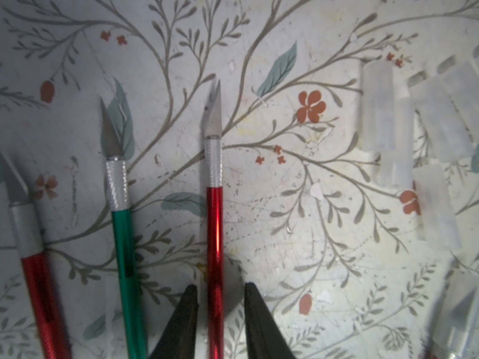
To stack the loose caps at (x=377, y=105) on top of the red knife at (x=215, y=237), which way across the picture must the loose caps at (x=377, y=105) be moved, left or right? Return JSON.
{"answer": "left"}
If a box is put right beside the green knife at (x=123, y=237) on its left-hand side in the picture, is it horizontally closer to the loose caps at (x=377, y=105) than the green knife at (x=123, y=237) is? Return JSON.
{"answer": "no"}
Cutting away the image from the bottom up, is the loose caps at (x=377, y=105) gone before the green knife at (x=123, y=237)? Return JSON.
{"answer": "no"}
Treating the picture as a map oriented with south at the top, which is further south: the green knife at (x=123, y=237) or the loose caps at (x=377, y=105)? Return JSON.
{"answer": "the loose caps"}
